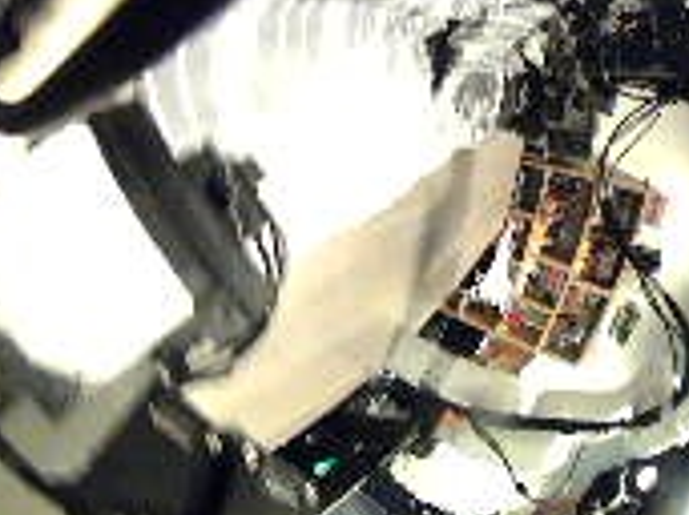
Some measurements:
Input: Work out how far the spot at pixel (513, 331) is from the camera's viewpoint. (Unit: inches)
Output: 101.9 in
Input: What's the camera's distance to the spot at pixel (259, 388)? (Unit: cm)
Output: 26.9 cm
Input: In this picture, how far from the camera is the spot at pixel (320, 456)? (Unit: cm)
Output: 56.4 cm
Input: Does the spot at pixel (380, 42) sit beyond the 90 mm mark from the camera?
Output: yes
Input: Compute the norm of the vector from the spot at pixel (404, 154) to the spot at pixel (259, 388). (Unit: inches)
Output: 9.9 in
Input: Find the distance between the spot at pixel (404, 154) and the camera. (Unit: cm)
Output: 27.5 cm
